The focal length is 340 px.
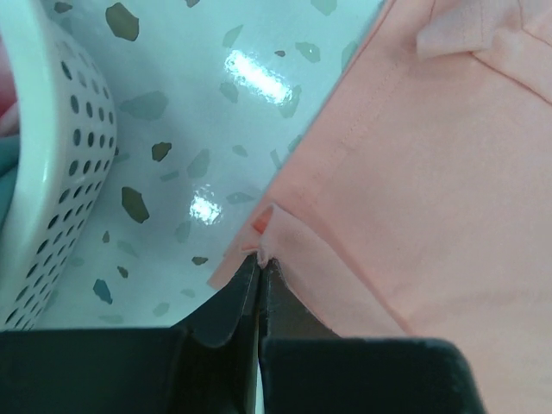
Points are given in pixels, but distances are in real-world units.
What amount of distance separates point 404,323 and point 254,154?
125 millimetres

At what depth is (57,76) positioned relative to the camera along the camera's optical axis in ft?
0.291

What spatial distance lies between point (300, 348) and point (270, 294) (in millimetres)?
67

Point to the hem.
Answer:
(260,259)

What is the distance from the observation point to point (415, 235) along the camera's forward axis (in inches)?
6.93

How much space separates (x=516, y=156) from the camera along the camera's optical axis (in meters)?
0.164

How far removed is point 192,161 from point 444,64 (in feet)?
0.435

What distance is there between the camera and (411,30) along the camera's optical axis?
0.517 ft

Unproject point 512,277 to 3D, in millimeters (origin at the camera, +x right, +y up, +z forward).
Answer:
(125, -36, 179)

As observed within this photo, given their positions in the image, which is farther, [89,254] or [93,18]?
[89,254]

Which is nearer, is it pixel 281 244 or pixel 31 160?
pixel 31 160

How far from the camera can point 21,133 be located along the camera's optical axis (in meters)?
0.089

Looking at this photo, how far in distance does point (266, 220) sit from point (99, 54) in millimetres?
119

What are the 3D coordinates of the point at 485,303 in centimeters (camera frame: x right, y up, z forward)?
(11.2, -5.1, 18.3)

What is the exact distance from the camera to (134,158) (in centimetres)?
17.7

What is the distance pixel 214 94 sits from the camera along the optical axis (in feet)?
0.558

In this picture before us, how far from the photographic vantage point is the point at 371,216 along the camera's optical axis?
0.175 m

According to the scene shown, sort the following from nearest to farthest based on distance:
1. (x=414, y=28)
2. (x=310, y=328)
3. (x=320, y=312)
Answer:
(x=310, y=328), (x=414, y=28), (x=320, y=312)
